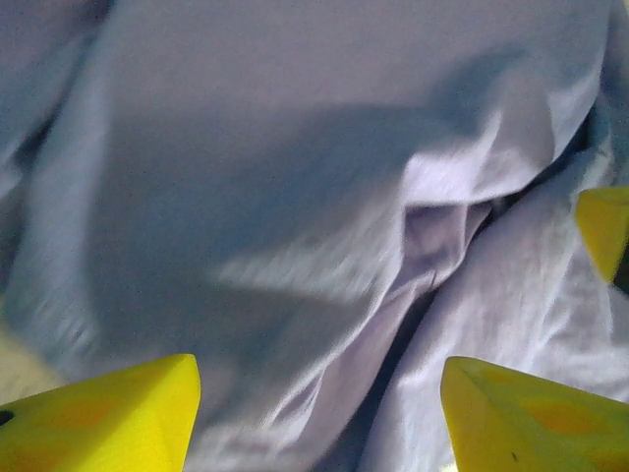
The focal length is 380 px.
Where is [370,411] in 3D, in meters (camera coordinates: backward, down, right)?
(-0.168, 0.077, 0.024)

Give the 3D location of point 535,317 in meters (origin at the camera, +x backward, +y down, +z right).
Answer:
(-0.185, 0.040, 0.108)

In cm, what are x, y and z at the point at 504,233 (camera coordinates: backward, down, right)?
(-17.3, -0.1, 8.6)

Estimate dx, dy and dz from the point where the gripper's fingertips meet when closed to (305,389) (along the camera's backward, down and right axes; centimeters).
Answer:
(-3.9, 1.9, -0.4)

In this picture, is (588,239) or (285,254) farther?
(588,239)

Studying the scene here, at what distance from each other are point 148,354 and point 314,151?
0.092 m

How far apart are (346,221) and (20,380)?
0.428 feet

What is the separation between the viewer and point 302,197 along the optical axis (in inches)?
5.31

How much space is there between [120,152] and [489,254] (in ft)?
0.522

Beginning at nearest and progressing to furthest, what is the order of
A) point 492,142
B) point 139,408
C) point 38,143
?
point 139,408
point 38,143
point 492,142

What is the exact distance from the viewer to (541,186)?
0.594ft

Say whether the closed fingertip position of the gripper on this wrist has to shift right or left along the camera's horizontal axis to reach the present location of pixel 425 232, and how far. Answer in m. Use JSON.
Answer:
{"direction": "right", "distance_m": 0.045}

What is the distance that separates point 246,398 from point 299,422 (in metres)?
0.023

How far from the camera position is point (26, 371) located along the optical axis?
0.138 meters

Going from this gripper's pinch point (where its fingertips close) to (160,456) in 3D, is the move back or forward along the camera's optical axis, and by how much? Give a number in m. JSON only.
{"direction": "back", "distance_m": 0.019}

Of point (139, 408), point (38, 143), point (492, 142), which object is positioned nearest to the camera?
point (139, 408)

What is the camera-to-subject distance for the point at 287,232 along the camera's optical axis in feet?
0.426

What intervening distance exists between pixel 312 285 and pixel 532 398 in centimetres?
7.6

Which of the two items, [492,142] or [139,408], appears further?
[492,142]

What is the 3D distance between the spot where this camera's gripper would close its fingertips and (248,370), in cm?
4.4

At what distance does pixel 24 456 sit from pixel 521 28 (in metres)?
0.227

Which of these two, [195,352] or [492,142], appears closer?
[195,352]

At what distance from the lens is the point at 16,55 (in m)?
0.126

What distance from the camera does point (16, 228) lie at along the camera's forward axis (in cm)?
12.3

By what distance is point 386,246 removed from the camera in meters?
0.133

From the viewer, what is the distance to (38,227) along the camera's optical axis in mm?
123

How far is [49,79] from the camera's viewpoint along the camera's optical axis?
0.128m
